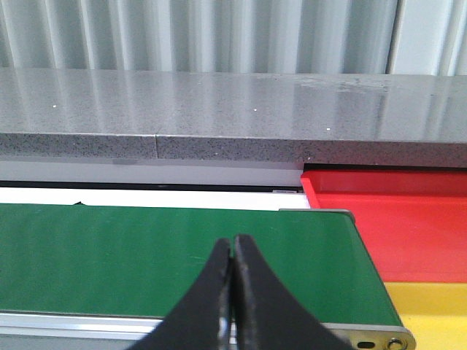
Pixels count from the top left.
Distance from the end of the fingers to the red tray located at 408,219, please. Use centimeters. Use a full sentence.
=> The fingertips are 44.3 cm from the red tray located at 408,219.
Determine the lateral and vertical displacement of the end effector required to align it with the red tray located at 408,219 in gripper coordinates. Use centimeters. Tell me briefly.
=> It's 23.5 cm to the right and 16.8 cm down.
